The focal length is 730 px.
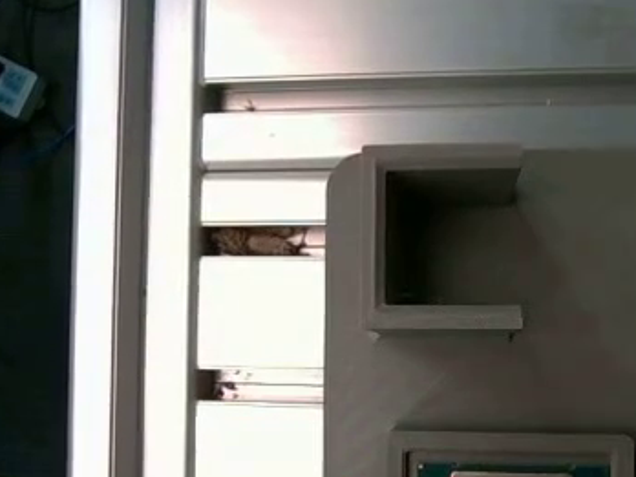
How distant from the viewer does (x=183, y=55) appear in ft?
0.696

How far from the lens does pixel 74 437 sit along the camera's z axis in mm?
201

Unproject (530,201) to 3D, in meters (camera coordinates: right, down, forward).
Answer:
(0.054, -0.009, 0.182)

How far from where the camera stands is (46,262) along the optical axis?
1102 mm

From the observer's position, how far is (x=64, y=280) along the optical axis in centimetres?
109.2

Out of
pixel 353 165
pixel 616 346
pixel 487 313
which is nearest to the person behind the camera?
pixel 487 313

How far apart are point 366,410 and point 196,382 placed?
0.164 ft

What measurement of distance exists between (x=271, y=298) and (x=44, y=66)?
1058mm

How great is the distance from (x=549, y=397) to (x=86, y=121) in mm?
147

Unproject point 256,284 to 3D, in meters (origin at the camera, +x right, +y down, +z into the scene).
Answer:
(-0.016, 0.013, 0.199)

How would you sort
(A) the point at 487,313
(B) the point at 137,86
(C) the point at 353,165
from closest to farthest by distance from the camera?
(A) the point at 487,313 < (C) the point at 353,165 < (B) the point at 137,86

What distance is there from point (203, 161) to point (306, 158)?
0.096 ft

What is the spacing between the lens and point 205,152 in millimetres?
208

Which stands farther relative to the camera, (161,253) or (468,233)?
(161,253)

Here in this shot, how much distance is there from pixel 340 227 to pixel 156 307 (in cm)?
5.7

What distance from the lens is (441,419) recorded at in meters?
0.178

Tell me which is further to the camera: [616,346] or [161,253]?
[161,253]

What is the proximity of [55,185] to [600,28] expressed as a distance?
1033 mm

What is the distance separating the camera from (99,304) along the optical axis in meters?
0.205

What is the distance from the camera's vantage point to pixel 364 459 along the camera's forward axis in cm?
18.0

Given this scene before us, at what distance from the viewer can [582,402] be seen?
17.2cm

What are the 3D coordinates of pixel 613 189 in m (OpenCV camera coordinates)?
(0.074, -0.012, 0.179)
